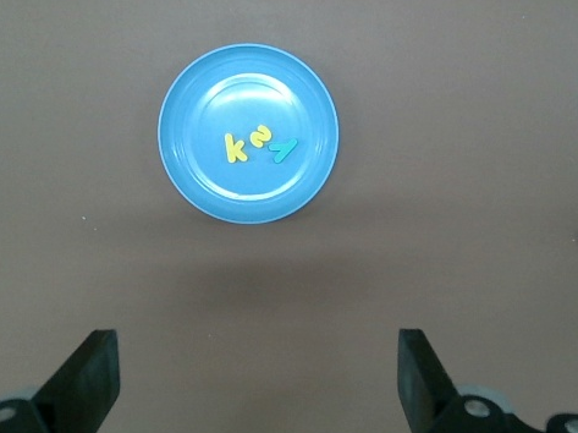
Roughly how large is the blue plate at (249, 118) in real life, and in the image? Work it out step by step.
Real span ≈ 19.7 cm
Edge pixels: (248, 44), (248, 223)
Span in the image = 223 - 44 = 179 px
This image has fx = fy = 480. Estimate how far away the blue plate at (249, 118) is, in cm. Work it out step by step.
Distance = focal length * real span / span in the image = 480 * 19.7 / 179 = 52.8 cm
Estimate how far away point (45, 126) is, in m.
0.531
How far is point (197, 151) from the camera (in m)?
0.533
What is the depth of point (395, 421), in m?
0.587
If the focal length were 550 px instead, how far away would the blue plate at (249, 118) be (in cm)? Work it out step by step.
Distance = focal length * real span / span in the image = 550 * 19.7 / 179 = 60.5 cm
